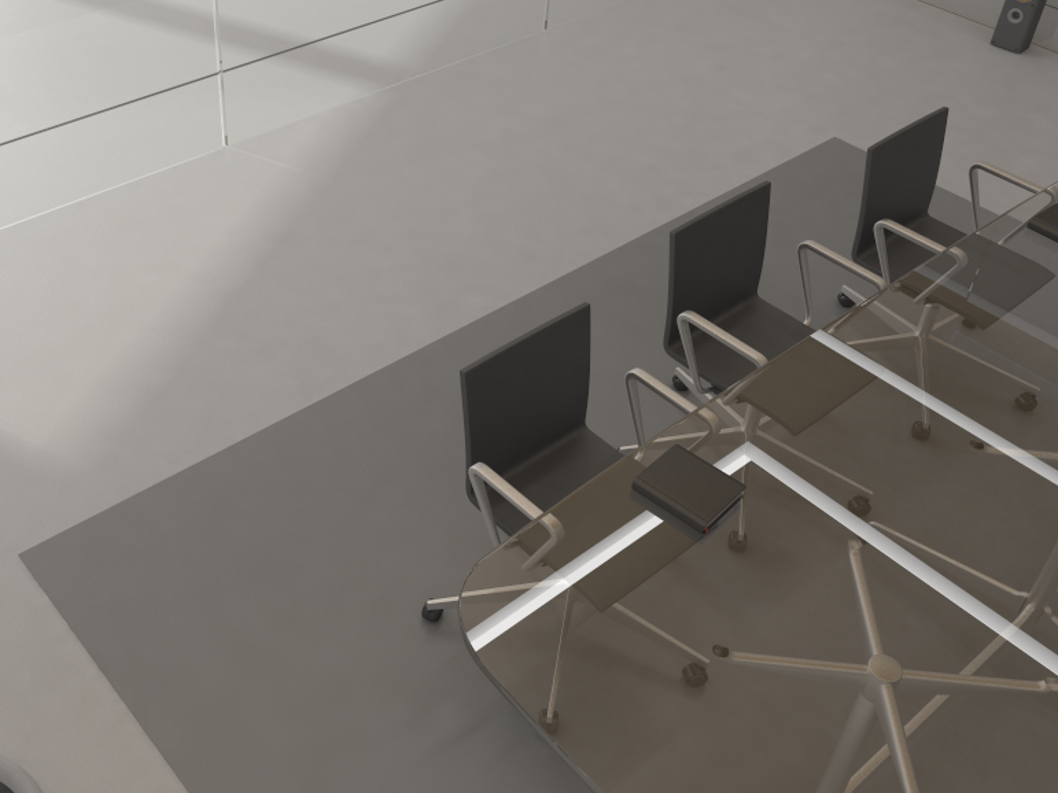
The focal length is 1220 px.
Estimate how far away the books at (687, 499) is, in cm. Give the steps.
Edges: (645, 468), (725, 518)
True size ≈ 20.2 cm
Size in the image = √((725 − 645)² + (518 − 468)²) = 94 px
Depth = focal length × true size / size in the image = 1220 × 20.2 / 94 = 262.2 cm
